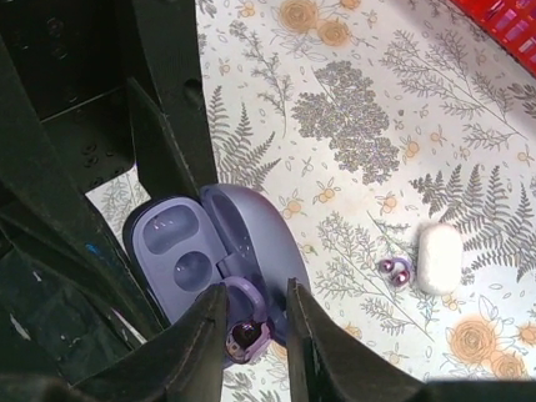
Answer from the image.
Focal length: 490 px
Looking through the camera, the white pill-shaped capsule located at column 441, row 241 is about 45.2 centimetres away.
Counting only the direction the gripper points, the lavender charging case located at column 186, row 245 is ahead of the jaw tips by 1.7 centimetres.
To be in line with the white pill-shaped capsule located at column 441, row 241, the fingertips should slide 16.8 centimetres right.
